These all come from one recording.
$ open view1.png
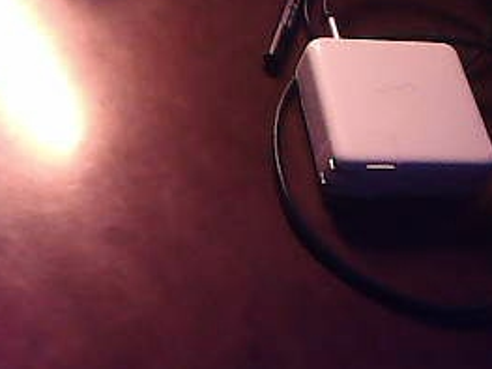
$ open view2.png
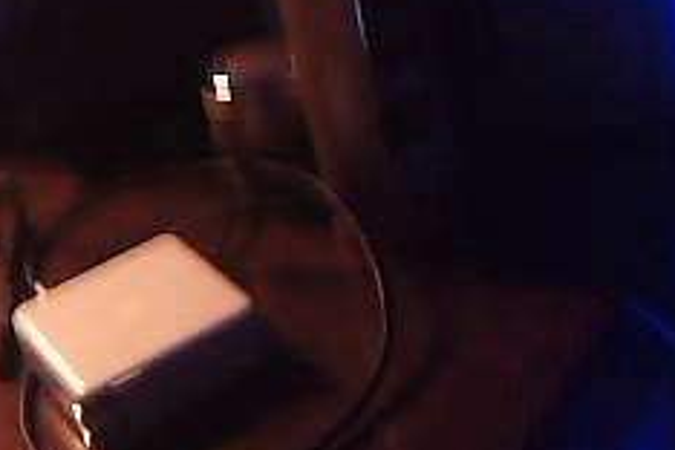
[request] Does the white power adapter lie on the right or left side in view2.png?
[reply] left
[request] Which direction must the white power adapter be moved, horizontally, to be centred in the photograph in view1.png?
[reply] left
